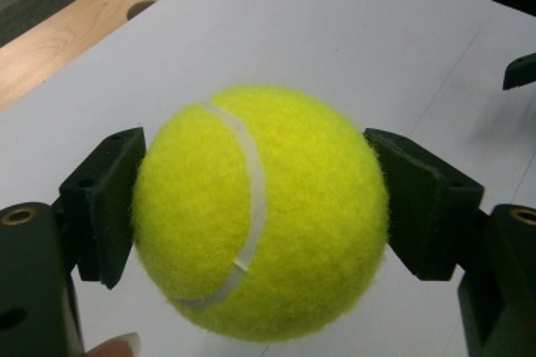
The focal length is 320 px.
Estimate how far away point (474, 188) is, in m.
0.074
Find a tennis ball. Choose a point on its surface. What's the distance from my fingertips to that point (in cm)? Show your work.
Where the fingertips would meet: at (246, 164), depth ≈ 10.8 cm
Tennis ball: at (259, 219), depth ≈ 7.3 cm
Forward = object depth − fingertip depth = 7.3 − 10.8 = -3.5 cm
Right of the fingertips ≈ 0.1 cm
Down from the fingertips ≈ 1.4 cm
Total distance = √(forward² + right² + down²) = √((-3.5)² + 0.1² + 1.4²) = 3.8 cm
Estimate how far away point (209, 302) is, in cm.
7.9
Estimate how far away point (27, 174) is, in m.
0.262
